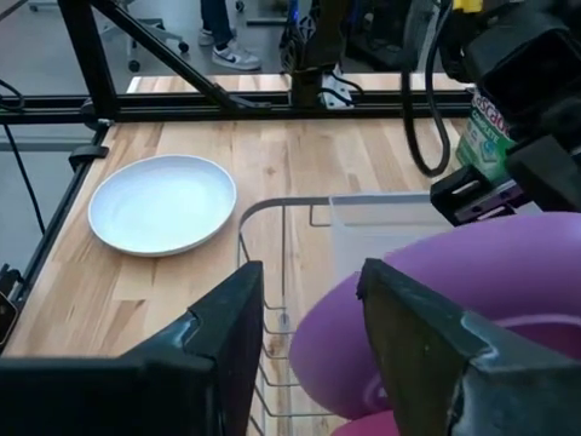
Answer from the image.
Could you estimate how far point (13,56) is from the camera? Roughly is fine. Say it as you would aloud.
two hundred forty centimetres

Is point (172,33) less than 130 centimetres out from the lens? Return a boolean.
false

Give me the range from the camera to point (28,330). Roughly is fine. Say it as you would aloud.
forty-one centimetres

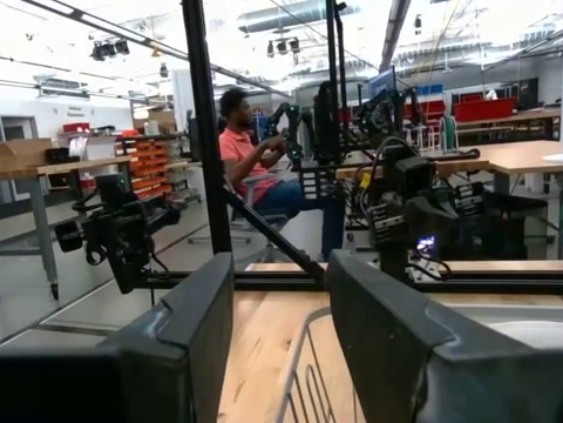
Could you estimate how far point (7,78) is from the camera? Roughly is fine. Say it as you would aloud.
four hundred seventy centimetres

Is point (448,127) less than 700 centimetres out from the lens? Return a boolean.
true

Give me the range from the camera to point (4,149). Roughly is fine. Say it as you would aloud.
two hundred forty-seven centimetres

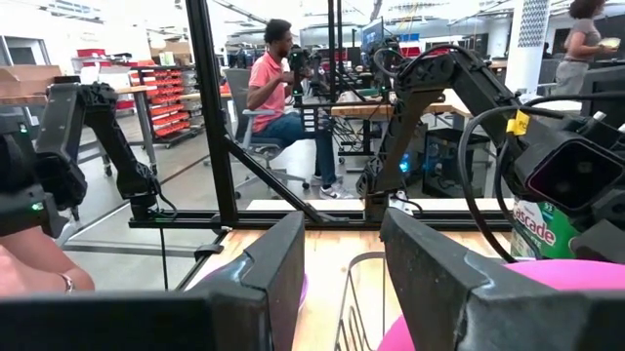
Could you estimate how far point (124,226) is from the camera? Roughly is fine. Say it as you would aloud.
two hundred forty-two centimetres

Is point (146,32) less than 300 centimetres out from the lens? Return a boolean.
false

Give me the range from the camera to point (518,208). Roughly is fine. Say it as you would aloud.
fifty-two centimetres

